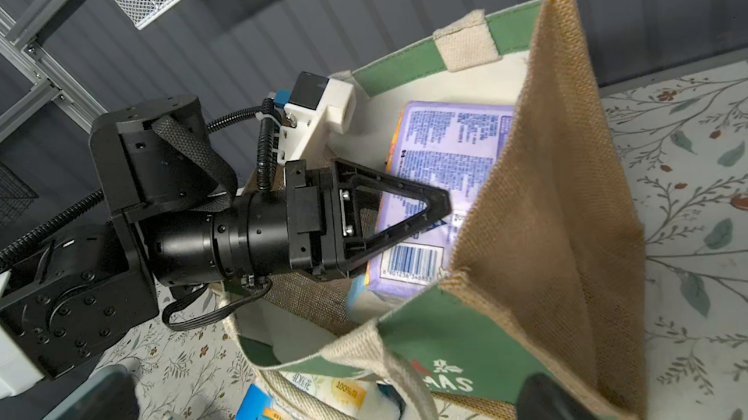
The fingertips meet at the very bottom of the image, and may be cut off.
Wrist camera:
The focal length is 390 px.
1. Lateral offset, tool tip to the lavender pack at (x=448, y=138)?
Right by 7.8 centimeters
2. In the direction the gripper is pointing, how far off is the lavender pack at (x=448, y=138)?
18.6 centimeters
